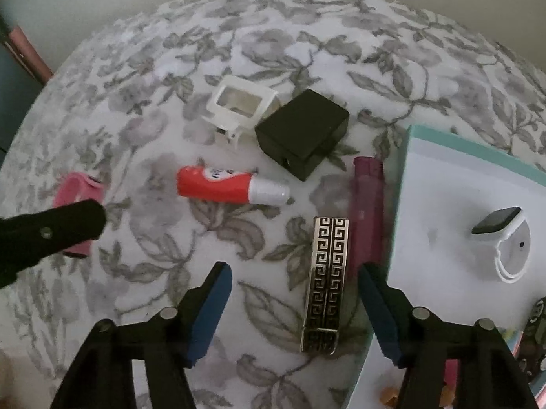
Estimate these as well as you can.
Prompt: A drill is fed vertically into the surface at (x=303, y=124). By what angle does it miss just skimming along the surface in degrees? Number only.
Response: 85

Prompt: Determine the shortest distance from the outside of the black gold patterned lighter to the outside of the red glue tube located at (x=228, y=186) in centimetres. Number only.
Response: 2.2

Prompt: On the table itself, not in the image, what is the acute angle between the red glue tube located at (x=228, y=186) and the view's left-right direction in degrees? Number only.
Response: 10

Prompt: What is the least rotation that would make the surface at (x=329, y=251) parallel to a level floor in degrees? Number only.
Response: 1

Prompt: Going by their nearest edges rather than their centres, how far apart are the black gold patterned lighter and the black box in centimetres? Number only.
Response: 2.9

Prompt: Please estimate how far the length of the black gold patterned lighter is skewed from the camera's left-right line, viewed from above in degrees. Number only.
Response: 82

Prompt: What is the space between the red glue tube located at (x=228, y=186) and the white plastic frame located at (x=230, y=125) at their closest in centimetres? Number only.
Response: 2.7

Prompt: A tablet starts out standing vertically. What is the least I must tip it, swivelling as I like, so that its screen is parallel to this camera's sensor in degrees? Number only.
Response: 69

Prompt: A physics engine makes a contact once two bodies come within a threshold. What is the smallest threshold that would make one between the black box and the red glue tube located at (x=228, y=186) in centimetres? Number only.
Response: 1.0

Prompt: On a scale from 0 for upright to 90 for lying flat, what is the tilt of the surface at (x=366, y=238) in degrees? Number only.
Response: 74

